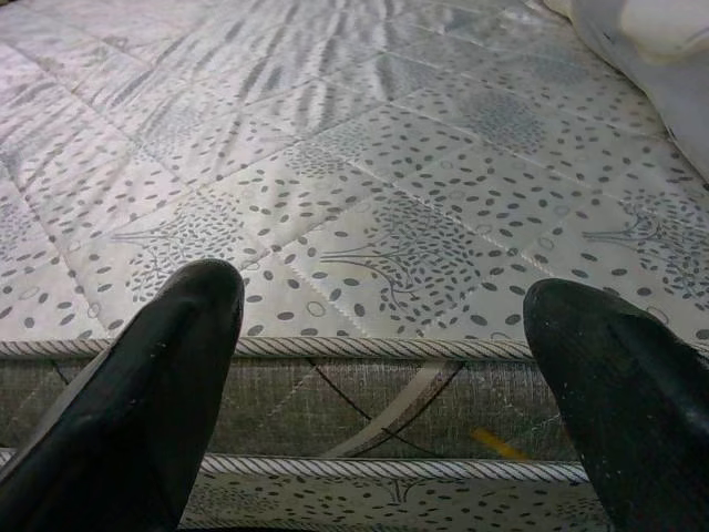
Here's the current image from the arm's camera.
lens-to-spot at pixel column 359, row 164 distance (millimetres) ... 338
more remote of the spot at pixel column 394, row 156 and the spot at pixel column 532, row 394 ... spot at pixel column 394, row 156
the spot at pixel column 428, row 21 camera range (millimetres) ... 580
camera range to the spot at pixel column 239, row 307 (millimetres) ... 101
